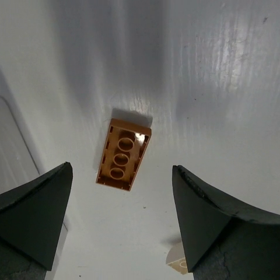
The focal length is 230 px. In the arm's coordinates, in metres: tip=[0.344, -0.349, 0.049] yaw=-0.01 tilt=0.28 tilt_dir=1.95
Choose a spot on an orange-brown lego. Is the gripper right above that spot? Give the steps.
Orange-brown lego: at (122, 154)
Where the gripper would land: (127, 142)
Offset right in the picture: about -0.004 m
Offset up in the picture: about -0.012 m
Picture right, in the arm's axes = (cos(yaw), sin(yaw)) = (cos(-0.01), sin(-0.01)) = (1.000, -0.010)
Picture up, in the arm's axes = (-sin(yaw), cos(yaw)) = (0.010, 1.000)
Move = offset right * picture right + offset up * picture up = -0.004 * (1.000, -0.010) + (-0.012) * (0.010, 1.000) = (-0.004, -0.012) m
New position = tip + move = (0.344, -0.349) + (-0.004, -0.012) = (0.340, -0.361) m
Length of the move = sqrt((-0.004)^2 + (-0.012)^2) = 0.013 m
Lined up (within 0.02 m)? 0.013 < 0.02, so yes
